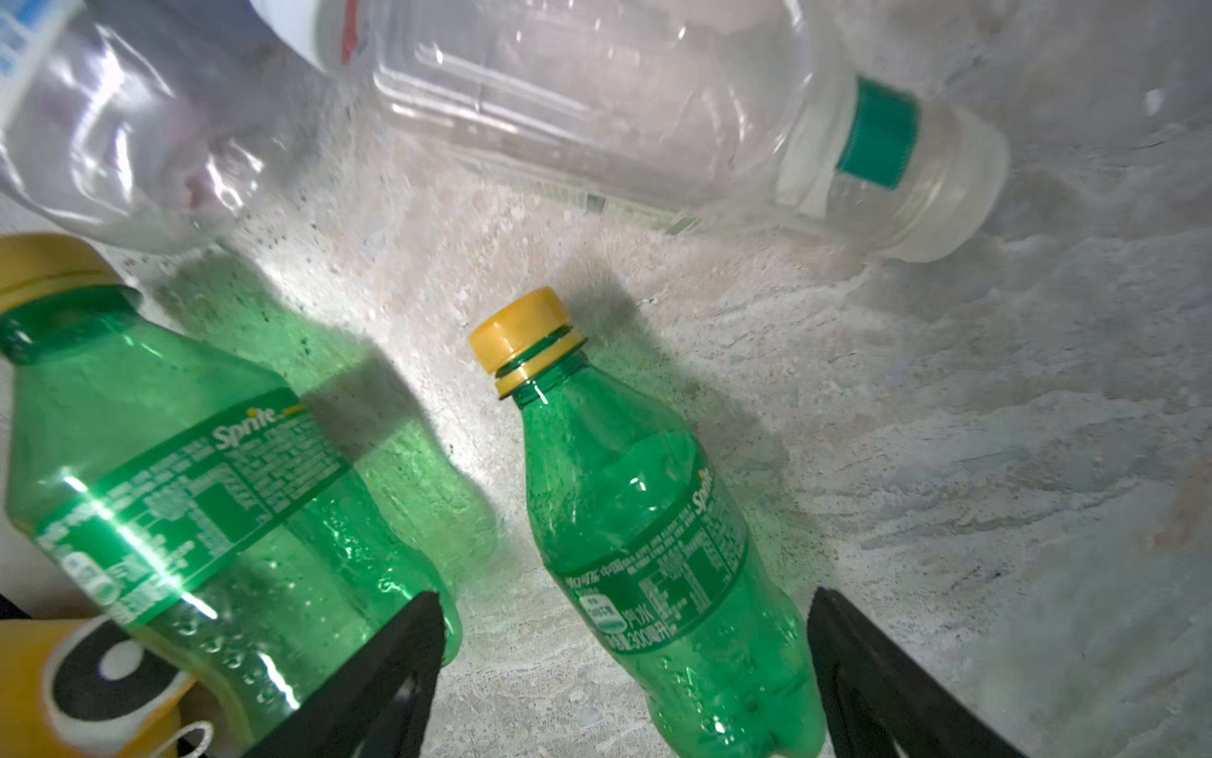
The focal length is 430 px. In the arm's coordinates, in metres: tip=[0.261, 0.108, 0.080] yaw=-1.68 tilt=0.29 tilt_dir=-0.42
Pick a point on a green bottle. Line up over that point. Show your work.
Green bottle: pixel (637, 522)
Where the gripper would land: (611, 564)
Offset right in the image ≈ 0.007 m
Offset up in the image ≈ 0.010 m
Image right, in the arm's axes = (cos(yaw), sin(yaw)) = (cos(-1.68), sin(-1.68)) = (-0.109, -0.994)
Image up, in the arm's axes = (-sin(yaw), cos(yaw)) = (0.994, -0.109)
Move = offset right * image right + offset up * image up = 0.007 * (-0.109, -0.994) + 0.010 * (0.994, -0.109) = (0.009, -0.008) m
Goal = tip + move = (0.261, 0.108) + (0.009, -0.008) = (0.270, 0.100) m
Distance to move = sqrt(0.009^2 + (-0.008)^2) = 0.012 m
Lined up to begin with (within 0.02 m)? 0.012 < 0.02, so yes
